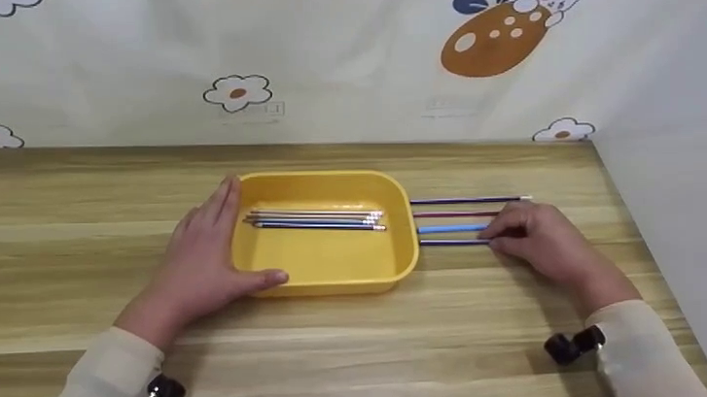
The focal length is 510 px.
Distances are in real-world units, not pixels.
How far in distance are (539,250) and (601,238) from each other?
0.540ft

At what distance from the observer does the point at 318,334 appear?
2.070ft

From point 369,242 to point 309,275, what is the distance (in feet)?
0.323

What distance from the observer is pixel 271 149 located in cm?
78.3

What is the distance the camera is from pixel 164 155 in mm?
759

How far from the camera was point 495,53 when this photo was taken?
0.641m

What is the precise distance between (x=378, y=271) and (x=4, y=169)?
1.823 ft

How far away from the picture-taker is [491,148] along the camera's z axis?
2.782 feet

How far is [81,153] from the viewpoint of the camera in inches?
29.05

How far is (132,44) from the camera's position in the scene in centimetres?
53.8

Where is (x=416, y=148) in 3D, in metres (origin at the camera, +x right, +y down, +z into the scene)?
(0.100, -0.080, 0.818)

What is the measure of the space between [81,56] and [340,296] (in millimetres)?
424

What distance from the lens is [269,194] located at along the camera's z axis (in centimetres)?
71.5

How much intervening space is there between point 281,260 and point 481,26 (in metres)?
0.383

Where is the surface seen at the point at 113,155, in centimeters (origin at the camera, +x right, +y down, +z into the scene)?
(-36.8, -6.6, 75.0)

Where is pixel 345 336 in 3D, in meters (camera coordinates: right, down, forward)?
(-0.010, 0.168, 0.636)

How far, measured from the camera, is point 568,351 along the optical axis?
1.979 ft

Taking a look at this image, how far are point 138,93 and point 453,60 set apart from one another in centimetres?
40.1
